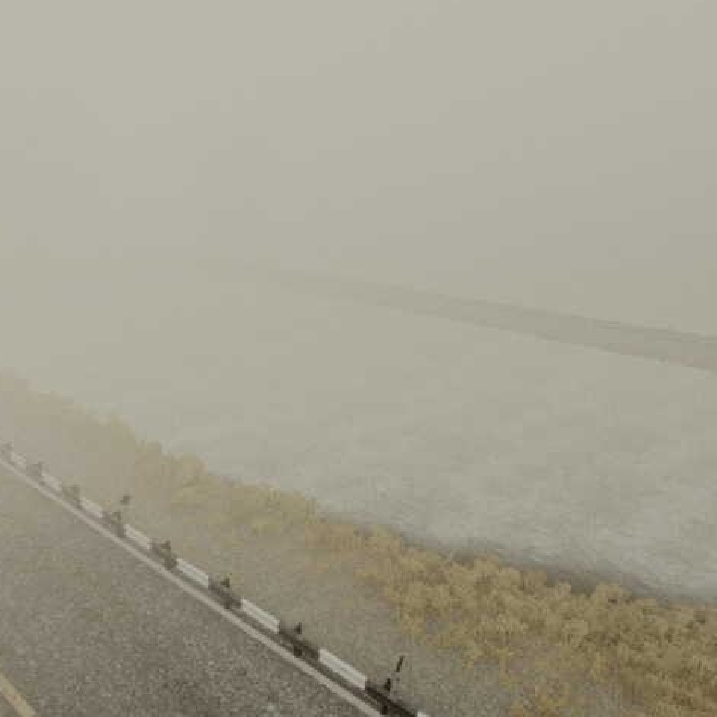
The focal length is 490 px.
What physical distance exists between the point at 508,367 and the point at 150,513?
72.5 feet

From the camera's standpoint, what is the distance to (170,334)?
32052 mm

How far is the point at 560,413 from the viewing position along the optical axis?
77.4 ft

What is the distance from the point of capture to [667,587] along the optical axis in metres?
13.2

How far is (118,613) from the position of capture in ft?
34.2

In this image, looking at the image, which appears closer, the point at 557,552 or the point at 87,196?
the point at 557,552

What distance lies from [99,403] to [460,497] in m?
16.3

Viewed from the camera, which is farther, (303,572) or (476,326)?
(476,326)

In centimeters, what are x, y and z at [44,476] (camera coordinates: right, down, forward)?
(-924, 347, 1371)

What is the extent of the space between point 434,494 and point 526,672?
6662 millimetres

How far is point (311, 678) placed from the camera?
9.51 m

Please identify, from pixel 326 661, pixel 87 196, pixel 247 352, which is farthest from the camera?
pixel 87 196

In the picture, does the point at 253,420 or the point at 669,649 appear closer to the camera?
the point at 669,649

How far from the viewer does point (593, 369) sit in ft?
98.2

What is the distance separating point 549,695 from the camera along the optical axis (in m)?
9.77

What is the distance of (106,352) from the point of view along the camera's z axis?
1103 inches

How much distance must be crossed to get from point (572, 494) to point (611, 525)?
1.67m

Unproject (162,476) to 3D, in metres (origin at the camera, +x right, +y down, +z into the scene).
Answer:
(-6.51, 3.91, 15.71)

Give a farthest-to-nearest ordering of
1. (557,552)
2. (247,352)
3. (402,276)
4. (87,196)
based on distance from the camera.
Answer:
(402,276) > (87,196) > (247,352) > (557,552)

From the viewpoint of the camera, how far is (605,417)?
23359mm

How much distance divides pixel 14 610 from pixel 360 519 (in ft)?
29.2
